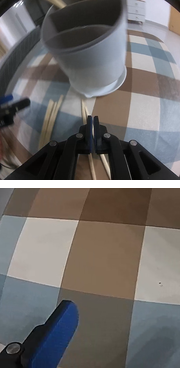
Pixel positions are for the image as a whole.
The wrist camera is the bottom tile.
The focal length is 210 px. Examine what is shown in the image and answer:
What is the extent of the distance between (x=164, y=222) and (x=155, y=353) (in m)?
0.107

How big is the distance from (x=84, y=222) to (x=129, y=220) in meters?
0.041

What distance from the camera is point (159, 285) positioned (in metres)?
0.153

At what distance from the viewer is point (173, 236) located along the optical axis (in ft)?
0.526

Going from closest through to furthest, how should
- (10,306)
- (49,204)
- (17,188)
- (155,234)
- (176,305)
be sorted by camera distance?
(176,305)
(155,234)
(10,306)
(49,204)
(17,188)

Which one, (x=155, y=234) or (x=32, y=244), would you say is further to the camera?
(x=32, y=244)

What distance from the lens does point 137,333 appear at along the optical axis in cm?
14.9

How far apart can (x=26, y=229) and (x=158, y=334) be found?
15.9 cm

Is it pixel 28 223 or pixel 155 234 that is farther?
pixel 28 223

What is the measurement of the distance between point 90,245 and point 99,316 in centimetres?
6.0

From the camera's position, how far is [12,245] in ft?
0.682

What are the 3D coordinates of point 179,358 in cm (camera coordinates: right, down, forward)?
(5.9, 6.0, 13.4)

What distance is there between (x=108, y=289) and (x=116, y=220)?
0.205 feet

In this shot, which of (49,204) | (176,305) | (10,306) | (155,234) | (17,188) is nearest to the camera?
(176,305)

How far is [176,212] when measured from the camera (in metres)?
0.165

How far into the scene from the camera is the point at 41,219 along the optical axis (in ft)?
0.677

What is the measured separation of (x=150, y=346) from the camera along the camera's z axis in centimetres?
14.3

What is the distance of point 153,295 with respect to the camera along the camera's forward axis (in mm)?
152

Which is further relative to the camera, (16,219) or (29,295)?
(16,219)

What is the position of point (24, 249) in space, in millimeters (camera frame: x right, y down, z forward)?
(-67, -25, 201)

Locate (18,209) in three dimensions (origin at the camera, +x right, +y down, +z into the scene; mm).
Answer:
(-85, -72, 222)

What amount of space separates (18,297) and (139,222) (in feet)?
0.422

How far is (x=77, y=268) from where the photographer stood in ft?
0.584
